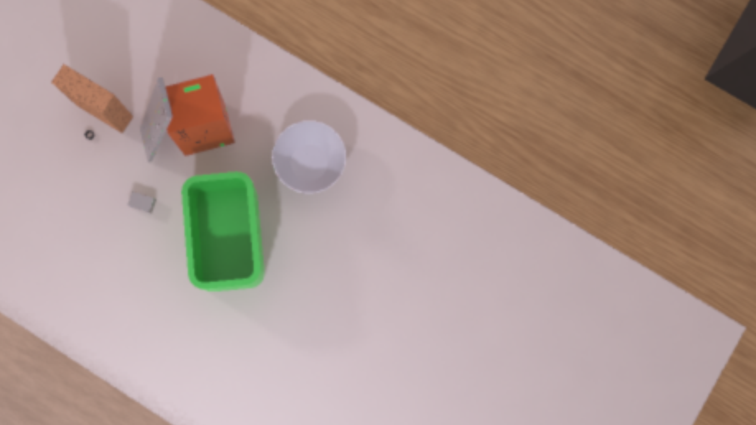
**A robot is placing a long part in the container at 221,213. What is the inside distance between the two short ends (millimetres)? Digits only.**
138

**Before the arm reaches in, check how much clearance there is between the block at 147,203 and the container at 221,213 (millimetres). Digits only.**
52

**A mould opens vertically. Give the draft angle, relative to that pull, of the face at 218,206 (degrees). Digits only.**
90

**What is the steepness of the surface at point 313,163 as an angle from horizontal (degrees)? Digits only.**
0

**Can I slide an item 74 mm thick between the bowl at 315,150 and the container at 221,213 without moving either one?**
no

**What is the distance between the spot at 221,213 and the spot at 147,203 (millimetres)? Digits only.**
108

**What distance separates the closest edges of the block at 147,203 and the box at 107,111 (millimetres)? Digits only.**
92

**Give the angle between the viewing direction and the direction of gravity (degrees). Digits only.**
9

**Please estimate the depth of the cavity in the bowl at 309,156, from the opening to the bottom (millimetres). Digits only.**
41

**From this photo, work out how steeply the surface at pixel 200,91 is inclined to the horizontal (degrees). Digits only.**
0

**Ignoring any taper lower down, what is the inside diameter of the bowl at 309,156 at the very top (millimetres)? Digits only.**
103

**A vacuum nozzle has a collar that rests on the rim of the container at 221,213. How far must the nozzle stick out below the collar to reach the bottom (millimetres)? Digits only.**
81

